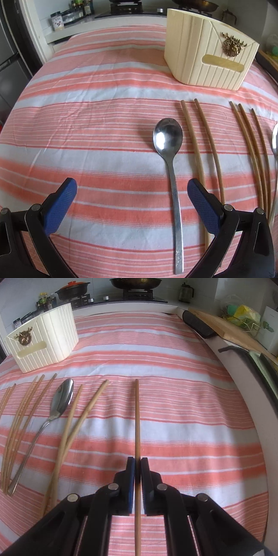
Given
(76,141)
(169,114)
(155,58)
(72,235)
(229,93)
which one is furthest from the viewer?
(155,58)

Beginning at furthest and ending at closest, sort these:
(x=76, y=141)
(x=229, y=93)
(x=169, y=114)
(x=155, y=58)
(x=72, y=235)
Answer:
(x=155, y=58) → (x=229, y=93) → (x=169, y=114) → (x=76, y=141) → (x=72, y=235)

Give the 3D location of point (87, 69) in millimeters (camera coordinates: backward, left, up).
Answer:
(-232, 105, 144)

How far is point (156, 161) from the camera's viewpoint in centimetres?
14.3

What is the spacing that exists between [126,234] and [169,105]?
0.169 meters

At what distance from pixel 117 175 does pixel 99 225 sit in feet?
0.190

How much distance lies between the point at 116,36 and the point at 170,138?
16.32 inches

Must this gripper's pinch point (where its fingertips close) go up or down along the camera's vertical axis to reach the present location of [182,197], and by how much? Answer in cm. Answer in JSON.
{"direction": "down", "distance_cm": 2.3}

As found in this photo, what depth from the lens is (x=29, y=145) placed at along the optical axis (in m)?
0.149

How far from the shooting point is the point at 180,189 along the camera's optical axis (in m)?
0.128

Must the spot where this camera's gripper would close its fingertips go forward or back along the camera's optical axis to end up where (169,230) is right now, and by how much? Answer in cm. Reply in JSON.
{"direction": "back", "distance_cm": 2.3}

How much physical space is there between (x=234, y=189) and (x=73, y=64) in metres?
0.388

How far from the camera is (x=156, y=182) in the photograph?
0.432 feet

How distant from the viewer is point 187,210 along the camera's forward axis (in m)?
0.116

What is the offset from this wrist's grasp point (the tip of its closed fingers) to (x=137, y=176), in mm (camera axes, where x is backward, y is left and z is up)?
(-5, -7, -2)

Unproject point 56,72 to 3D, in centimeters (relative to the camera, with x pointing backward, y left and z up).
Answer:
(-24.0, 19.2, 15.9)

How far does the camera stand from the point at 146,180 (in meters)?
0.133

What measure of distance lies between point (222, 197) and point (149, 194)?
3.42 inches

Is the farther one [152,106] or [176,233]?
[152,106]

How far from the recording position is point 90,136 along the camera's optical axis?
0.518ft

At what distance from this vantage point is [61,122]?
16.9 centimetres

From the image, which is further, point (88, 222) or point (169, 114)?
point (169, 114)

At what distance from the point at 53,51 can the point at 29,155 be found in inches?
25.79

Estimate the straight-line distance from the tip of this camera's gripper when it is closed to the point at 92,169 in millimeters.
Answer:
45

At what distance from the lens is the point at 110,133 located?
0.524 feet

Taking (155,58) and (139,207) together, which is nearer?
(139,207)

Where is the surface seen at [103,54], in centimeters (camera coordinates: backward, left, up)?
(-26.6, 8.3, 20.6)
